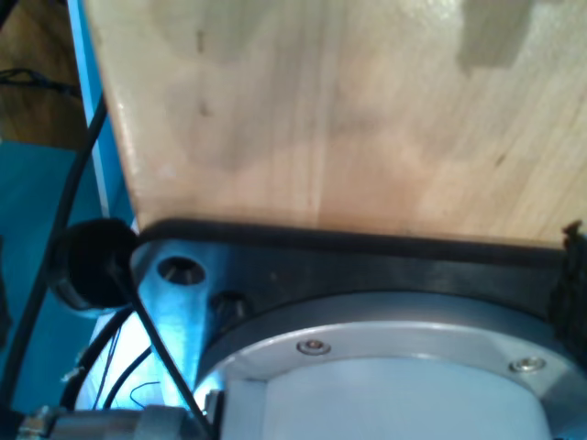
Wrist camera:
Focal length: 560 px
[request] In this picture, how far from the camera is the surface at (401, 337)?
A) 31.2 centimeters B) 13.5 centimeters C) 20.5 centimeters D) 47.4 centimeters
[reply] B)
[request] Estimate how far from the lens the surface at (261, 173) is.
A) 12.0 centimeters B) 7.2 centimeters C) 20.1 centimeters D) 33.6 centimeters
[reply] A)
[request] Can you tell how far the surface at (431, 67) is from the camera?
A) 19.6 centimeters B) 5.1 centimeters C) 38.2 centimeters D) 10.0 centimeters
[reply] D)
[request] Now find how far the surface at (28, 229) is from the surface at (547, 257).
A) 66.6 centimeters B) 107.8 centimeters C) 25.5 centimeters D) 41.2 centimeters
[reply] B)
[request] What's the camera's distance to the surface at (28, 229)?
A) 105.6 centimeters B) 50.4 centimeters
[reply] A)
